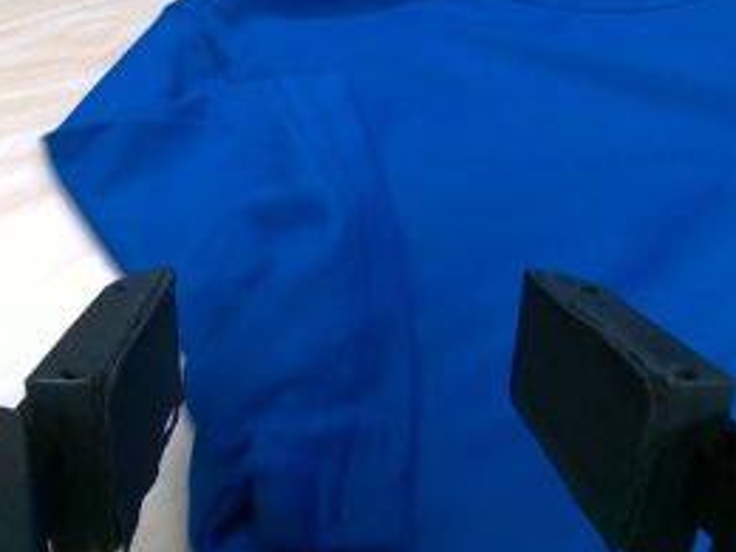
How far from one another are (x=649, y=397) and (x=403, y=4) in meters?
0.161

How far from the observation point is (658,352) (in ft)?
0.249

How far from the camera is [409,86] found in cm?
18.2

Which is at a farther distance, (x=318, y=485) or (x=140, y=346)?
(x=318, y=485)

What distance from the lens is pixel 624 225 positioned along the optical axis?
17.0 cm

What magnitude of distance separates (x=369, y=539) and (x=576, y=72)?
0.481 ft

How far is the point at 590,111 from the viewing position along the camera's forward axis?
18.6 cm

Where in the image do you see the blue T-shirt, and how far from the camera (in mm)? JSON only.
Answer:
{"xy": [576, 128], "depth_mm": 183}

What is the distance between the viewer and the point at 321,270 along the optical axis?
0.150 m

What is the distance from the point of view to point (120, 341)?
0.072 metres

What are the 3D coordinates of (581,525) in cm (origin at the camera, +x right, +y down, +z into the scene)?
(4.5, 5.3, 13.4)

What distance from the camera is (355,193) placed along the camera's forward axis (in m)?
0.162

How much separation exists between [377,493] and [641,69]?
0.151 meters

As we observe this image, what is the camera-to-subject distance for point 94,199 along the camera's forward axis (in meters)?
0.149

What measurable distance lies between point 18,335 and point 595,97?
0.170 m

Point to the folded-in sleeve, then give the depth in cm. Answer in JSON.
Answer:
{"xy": [321, 366], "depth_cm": 13.9}

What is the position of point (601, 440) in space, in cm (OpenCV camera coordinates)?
(2.9, 2.1, 8.0)

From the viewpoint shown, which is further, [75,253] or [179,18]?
[179,18]

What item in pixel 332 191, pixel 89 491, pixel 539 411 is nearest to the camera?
pixel 89 491
